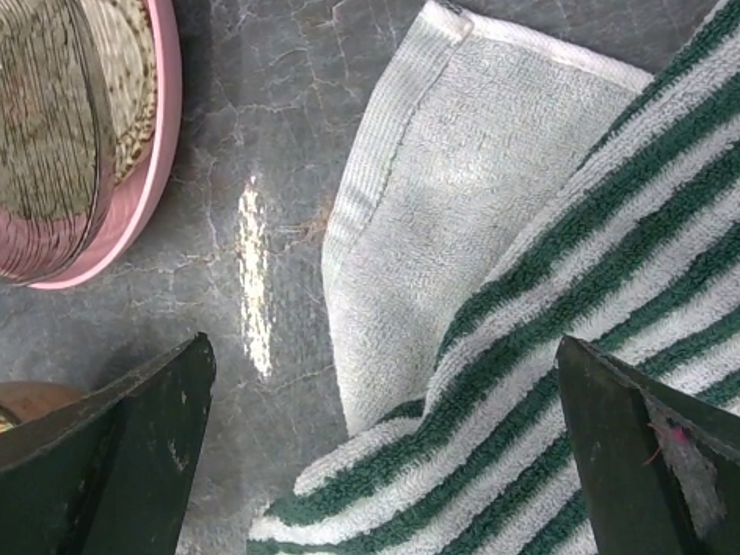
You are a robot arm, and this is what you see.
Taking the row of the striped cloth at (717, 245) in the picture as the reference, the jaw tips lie below it.
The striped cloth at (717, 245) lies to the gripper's right.
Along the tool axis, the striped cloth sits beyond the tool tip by 2.9 centimeters.
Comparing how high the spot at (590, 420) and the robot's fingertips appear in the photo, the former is lower.
